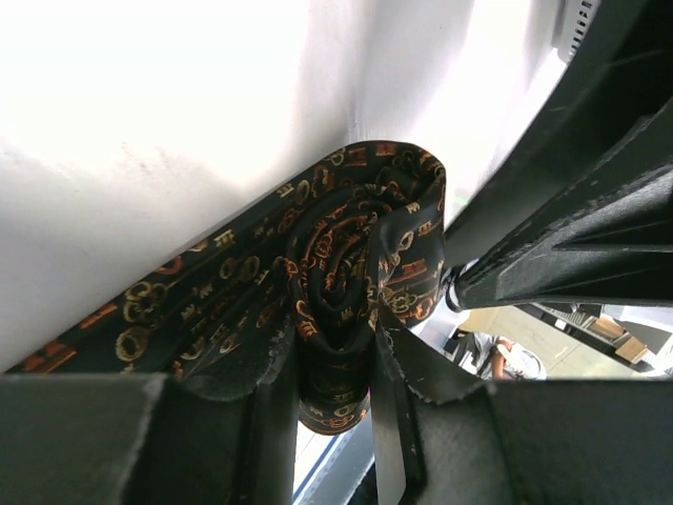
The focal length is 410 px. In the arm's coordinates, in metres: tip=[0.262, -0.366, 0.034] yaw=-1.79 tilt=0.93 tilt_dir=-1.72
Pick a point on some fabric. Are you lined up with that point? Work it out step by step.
Fabric: at (347, 236)
Where the gripper would land if lowered vertically: (289, 276)
Gap right in the picture: about 0.011 m
Gap up in the picture: about 0.025 m
Picture right, in the arm's axes = (cos(yaw), sin(yaw)) = (cos(-1.79), sin(-1.79)) = (-0.217, -0.976)
Picture up, in the arm's axes = (-sin(yaw), cos(yaw)) = (0.976, -0.217)
Move = gap right * picture right + gap up * picture up = 0.011 * (-0.217, -0.976) + 0.025 * (0.976, -0.217) = (0.022, -0.016) m
Goal = tip + move = (0.262, -0.366) + (0.022, -0.016) = (0.284, -0.382) m
Length of the move = sqrt(0.022^2 + (-0.016)^2) = 0.027 m
Lined up (within 0.02 m)? 0.027 >= 0.02, so no
